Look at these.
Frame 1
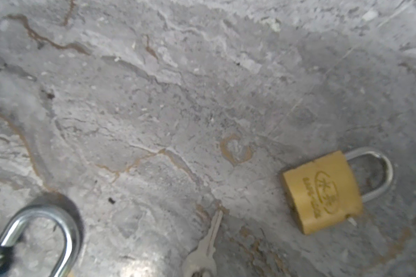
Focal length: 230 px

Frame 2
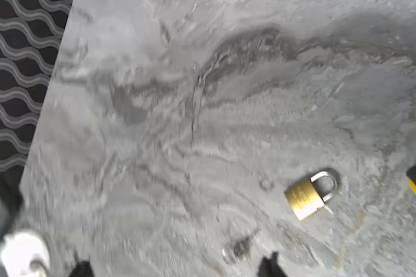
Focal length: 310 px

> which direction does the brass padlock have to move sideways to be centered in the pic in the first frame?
Left
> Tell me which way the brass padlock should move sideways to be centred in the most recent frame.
Left
